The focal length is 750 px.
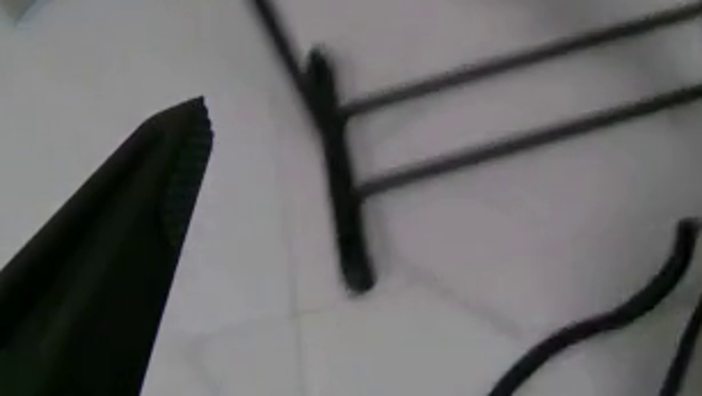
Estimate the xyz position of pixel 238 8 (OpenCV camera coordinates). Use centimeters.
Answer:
(-18.4, -31.8, 125.2)

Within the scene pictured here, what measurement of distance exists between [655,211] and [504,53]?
0.33 meters

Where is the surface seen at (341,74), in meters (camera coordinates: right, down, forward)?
(-0.011, -0.183, 1.103)

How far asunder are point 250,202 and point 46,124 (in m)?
0.40

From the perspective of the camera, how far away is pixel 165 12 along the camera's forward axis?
1.29m

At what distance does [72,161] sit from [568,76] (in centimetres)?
72.6

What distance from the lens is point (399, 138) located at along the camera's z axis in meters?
1.01

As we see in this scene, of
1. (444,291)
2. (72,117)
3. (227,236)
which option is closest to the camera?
(444,291)

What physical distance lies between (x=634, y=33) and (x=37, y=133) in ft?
2.97

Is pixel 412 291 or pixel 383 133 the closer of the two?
pixel 412 291

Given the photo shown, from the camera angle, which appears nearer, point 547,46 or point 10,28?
point 547,46

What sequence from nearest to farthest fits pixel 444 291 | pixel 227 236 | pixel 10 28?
pixel 444 291, pixel 227 236, pixel 10 28

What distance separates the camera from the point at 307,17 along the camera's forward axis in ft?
3.92

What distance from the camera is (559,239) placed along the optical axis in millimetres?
862

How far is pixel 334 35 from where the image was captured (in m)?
1.16

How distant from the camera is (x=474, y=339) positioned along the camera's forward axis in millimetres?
824

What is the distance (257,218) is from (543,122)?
1.293 ft

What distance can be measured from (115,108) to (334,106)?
36.2 cm

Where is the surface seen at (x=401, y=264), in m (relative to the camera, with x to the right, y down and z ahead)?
(0.063, 0.079, 0.900)

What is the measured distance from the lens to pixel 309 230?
960mm

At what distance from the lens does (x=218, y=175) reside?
1048mm

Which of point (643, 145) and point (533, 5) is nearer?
point (643, 145)

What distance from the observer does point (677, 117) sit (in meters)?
0.91
